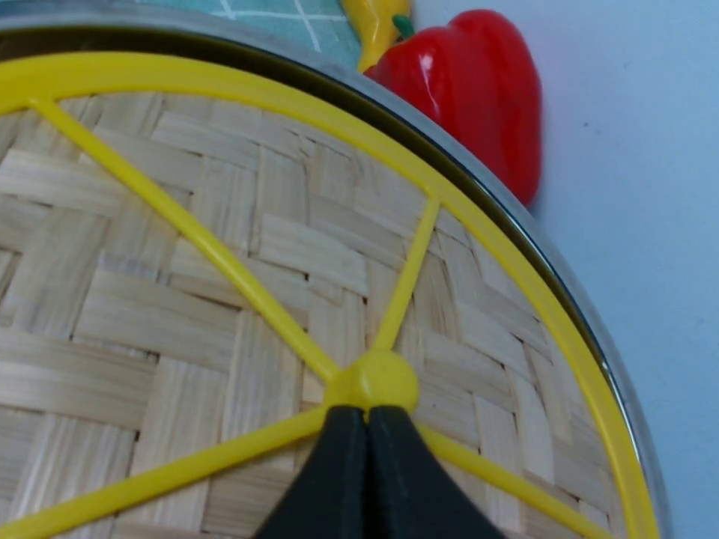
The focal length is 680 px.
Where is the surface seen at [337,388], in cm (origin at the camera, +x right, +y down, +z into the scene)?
(-0.4, 2.0, 11.5)

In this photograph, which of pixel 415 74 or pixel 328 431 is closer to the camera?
pixel 328 431

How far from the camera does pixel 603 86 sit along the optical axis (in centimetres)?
30.1

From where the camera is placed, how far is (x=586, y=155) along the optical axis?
315 millimetres

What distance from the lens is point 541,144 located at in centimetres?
34.3

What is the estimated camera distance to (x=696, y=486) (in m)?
0.29

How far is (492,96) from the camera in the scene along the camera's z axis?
1.091 feet

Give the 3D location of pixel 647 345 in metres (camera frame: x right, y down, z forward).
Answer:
(0.127, 0.034, 0.303)

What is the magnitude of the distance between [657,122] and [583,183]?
48mm

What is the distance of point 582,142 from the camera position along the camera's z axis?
1.041 ft

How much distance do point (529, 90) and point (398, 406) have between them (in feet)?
0.86

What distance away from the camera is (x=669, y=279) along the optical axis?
0.29m

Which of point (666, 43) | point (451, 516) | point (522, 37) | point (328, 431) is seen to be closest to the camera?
point (451, 516)

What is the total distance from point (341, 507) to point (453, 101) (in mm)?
263

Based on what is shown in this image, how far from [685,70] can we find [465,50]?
10.1 cm

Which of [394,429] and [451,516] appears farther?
[394,429]

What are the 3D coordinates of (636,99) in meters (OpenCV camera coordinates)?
(0.114, -0.070, 0.286)

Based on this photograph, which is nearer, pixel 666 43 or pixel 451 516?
pixel 451 516

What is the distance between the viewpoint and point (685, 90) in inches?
10.48

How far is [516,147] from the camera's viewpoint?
1.111ft

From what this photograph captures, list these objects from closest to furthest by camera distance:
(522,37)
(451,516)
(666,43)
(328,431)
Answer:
(451,516)
(328,431)
(666,43)
(522,37)

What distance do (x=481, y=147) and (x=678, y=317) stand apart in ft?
0.38

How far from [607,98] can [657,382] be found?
0.13 metres
